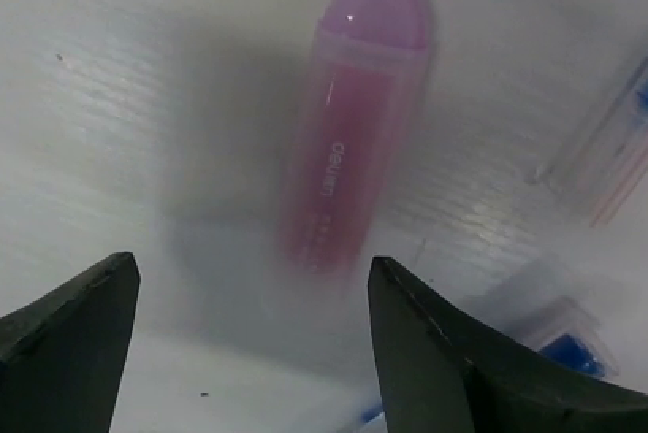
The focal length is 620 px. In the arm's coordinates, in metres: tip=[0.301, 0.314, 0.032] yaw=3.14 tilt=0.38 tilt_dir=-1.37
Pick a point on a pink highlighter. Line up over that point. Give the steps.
Pink highlighter: pixel (374, 34)
Going straight down, the gripper lands at: (257, 230)
Error right in the image ≈ 0.027 m
Error up in the image ≈ 0.053 m
Image right, in the arm's axes = (cos(yaw), sin(yaw)) = (cos(3.14), sin(3.14)) = (-1.000, 0.002)
Image up, in the arm's axes = (-sin(yaw), cos(yaw)) = (-0.002, -1.000)
Move = error right × image right + error up × image up = 0.027 × (-1.000, 0.002) + 0.053 × (-0.002, -1.000) = (-0.027, -0.053) m
Target = tip + move = (0.301, 0.314) + (-0.027, -0.053) = (0.274, 0.261) m
Length of the move = √((-0.027)² + (-0.053)²) = 0.059 m
Lined up already (within 0.02 m)? 0.059 ≥ 0.02, so no
